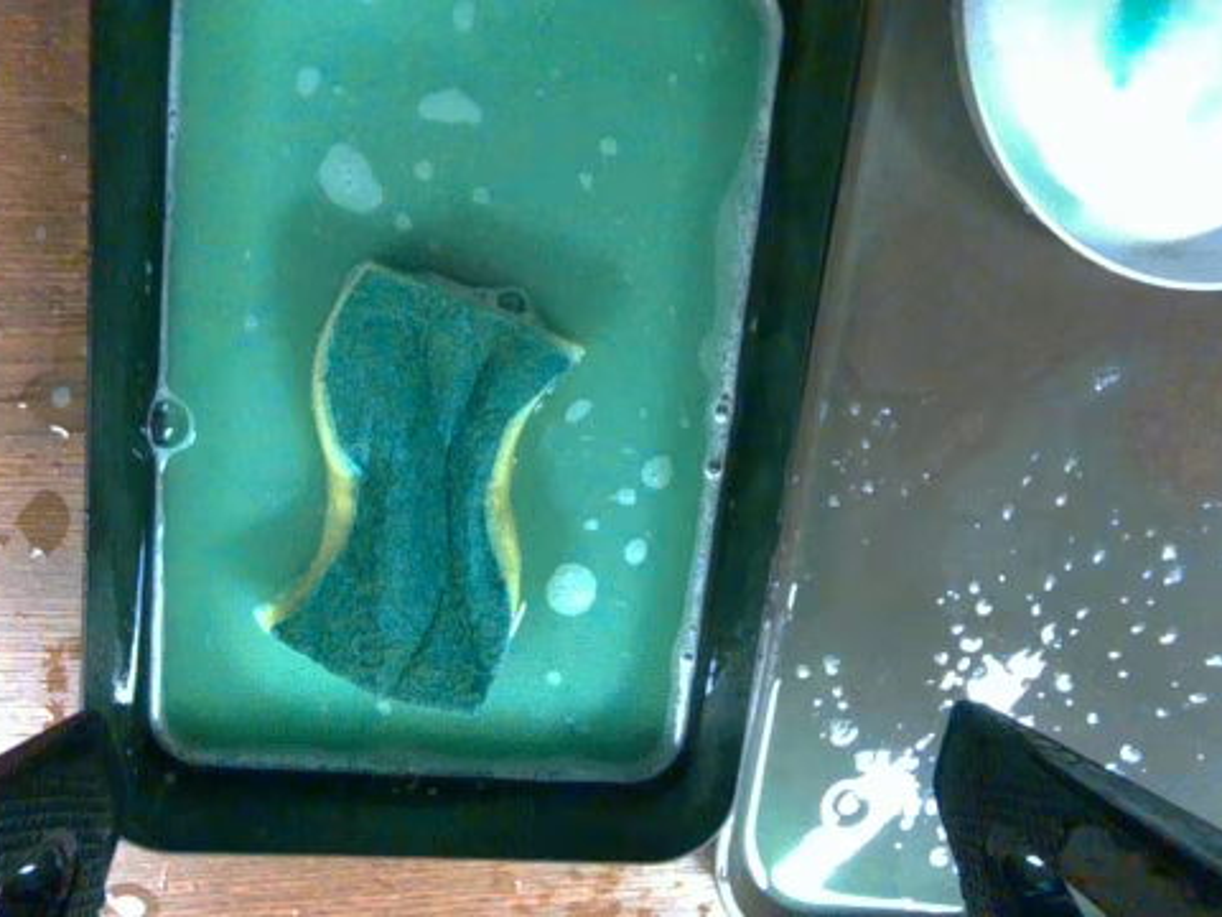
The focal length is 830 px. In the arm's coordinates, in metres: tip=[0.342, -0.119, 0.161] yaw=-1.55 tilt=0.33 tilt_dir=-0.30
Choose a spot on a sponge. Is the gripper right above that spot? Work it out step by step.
Sponge: pixel (421, 497)
Going straight down, the gripper lands at: (481, 503)
Error right in the image ≈ -0.017 m
Error up in the image ≈ 0.001 m
Image right, in the arm's axes = (cos(yaw), sin(yaw)) = (cos(-1.55), sin(-1.55)) = (0.021, -1.000)
Image up, in the arm's axes = (-sin(yaw), cos(yaw)) = (1.000, 0.021)
Move = error right * image right + error up * image up = -0.017 * (0.021, -1.000) + 0.001 * (1.000, 0.021) = (0.001, 0.017) m
Target = tip + move = (0.342, -0.119) + (0.001, 0.017) = (0.343, -0.102) m
Distance to move = sqrt(0.001^2 + 0.017^2) = 0.017 m
Lined up (within 0.02 m)? 0.017 < 0.02, so yes
